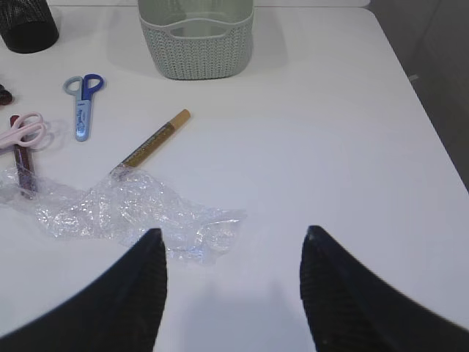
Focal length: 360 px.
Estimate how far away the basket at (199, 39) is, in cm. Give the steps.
Actual size ≈ 14.0 cm
Edge pixels: (146, 39), (251, 39)
Apparent size = 251 - 146 = 105 px
Depth = focal length × actual size / apparent size = 360 × 14.0 / 105 = 48.0 cm
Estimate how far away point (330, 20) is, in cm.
62.5
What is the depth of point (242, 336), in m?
0.312
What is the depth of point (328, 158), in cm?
43.8
